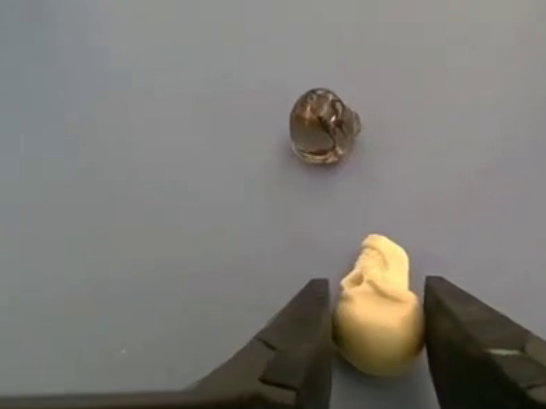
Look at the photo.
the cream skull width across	18 millimeters
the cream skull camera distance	99 millimeters
